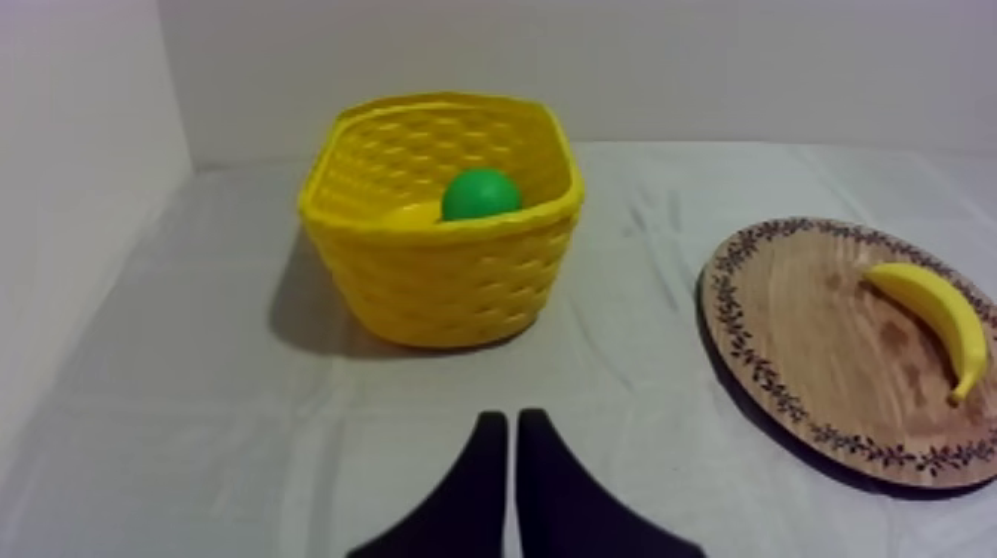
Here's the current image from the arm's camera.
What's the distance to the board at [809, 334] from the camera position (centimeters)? Around 40.4 centimeters
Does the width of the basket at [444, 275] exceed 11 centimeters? Yes
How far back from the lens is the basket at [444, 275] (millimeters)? Around 357 millimeters
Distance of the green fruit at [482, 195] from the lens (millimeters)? Around 475 millimeters
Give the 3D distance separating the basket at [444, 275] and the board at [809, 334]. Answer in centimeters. Around 28.6 centimeters
